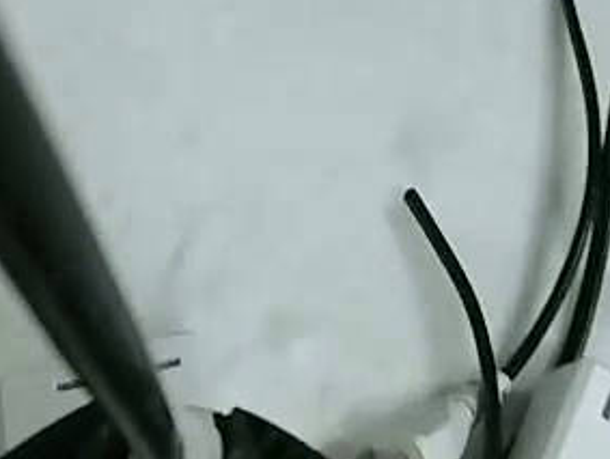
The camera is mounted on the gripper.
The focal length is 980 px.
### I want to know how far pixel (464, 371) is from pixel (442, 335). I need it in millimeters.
Around 11 millimeters, point to point.

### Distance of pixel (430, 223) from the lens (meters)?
About 0.260 meters from the camera.

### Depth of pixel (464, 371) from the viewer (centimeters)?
I'd say 24.5 centimeters.

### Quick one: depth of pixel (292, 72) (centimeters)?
29.0 centimeters from the camera.

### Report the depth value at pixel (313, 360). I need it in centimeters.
Close to 24.5 centimeters.

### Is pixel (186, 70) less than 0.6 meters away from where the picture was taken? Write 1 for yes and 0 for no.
1

